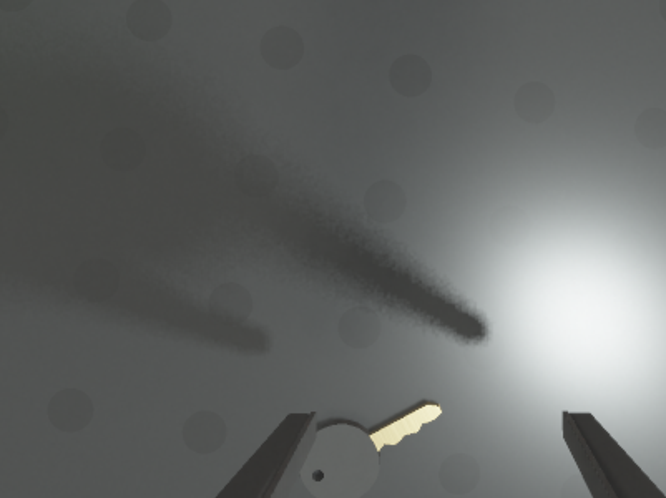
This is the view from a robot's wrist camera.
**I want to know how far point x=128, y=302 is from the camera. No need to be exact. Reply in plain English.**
Along the camera's viewing axis, point x=128, y=302 is 8 in out.

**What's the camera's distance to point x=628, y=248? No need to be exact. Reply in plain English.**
Point x=628, y=248 appears at a camera distance of 7 in.

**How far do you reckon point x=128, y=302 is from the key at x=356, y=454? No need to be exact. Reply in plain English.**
Measured in 3D, the distance from point x=128, y=302 to the key at x=356, y=454 is 4 in.

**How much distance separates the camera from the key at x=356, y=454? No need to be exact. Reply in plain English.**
The picture puts the key at x=356, y=454 at a depth of 7 in.

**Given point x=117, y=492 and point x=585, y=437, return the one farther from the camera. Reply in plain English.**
Between point x=117, y=492 and point x=585, y=437, the more distant from the lens is point x=117, y=492.

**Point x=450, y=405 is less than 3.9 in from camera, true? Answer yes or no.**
No

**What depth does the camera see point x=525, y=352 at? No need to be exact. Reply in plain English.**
Relative to the camera, point x=525, y=352 sits at a depth of 7 in.

